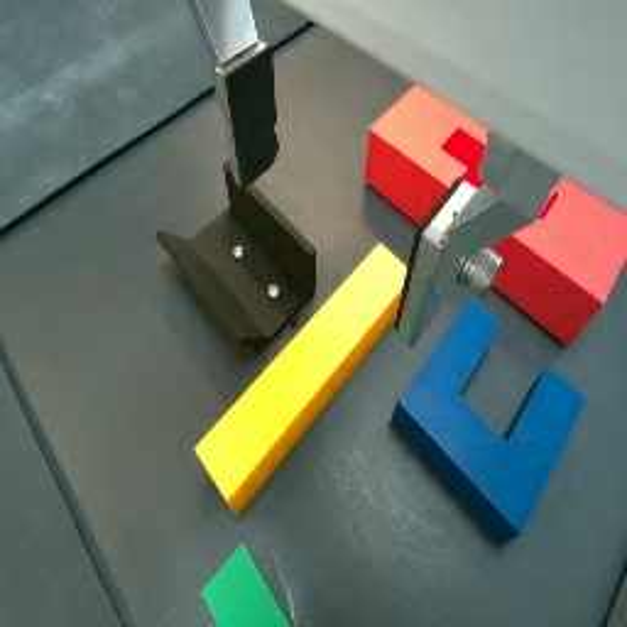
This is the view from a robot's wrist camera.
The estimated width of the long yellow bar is 4.6 cm.
